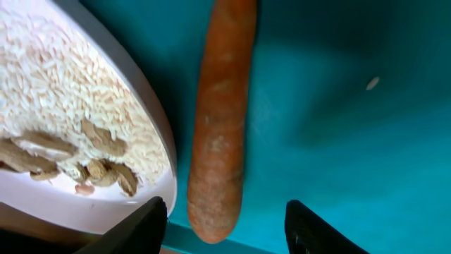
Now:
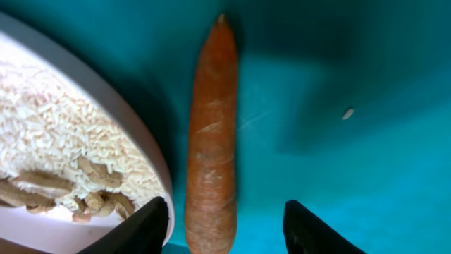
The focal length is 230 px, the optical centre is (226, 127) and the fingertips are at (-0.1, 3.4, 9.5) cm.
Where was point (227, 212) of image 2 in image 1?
[232, 186]
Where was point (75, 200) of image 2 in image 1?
[77, 167]
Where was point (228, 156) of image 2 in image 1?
[237, 122]
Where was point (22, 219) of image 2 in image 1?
[25, 186]
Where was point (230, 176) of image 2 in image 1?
[239, 145]
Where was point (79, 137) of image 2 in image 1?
[84, 99]
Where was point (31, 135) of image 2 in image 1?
[35, 93]
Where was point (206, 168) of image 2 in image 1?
[213, 133]
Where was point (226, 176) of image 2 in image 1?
[234, 145]
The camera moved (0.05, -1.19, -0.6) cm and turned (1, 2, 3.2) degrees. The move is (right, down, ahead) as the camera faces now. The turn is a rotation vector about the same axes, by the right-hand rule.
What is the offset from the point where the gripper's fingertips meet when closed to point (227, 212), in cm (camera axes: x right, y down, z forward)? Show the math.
Match in image 1: (232, 186)
Lens distortion: small
Corrected for the turn = (232, 186) rotated by (-1, -2, -3.2) degrees = (227, 190)
Parallax in y = 190 - 212 = -22 px
Pixels from centre = 190 - 127 = 63 px
Depth = (focal length * move down - pixels from centre * move ahead) / parallax = (230 * (-1.19) - 63 * (-0.6)) / (-22) = (-273.7 - (-37.8)) / (-22) = -235.9 / (-22) = 10.7 cm
Right of the camera = (x - centre x) * depth / focal length = (227 - 226) * 10.7 / 230 = 0.0 cm
Down from the camera = (y - centre y) * depth / focal length = (212 - 127) * 10.7 / 230 = 4.0 cm
Offset = (right, down, depth) - fingertips = (0.0, 4.0, 10.7) - (-0.1, 3.4, 9.5) = (0.1, 0.6, 1.2) cm
Is that point where the fingertips would close? maybe
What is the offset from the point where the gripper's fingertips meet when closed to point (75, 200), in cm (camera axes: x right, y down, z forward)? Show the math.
Match in image 1: (77, 167)
Lens distortion: small
Corrected for the turn = (77, 167) rotated by (-1, -2, -3.2) degrees = (67, 181)
Parallax in y = 181 - 200 = -19 px
Pixels from centre = 181 - 127 = 54 px
Depth = (focal length * move down - pixels from centre * move ahead) / parallax = (230 * (-1.19) - 54 * (-0.6)) / (-19) = (-273.7 - (-32.4)) / (-19) = -241.3 / (-19) = 12.7 cm
Right of the camera ~ -8.5 cm
Down from the camera ~ 4.0 cm
Offset = (right, down, depth) - fingertips = (-8.5, 4.0, 12.7) - (-0.1, 3.4, 9.5) = (-8.4, 0.6, 3.2) cm
Is that point where the fingertips would close? no
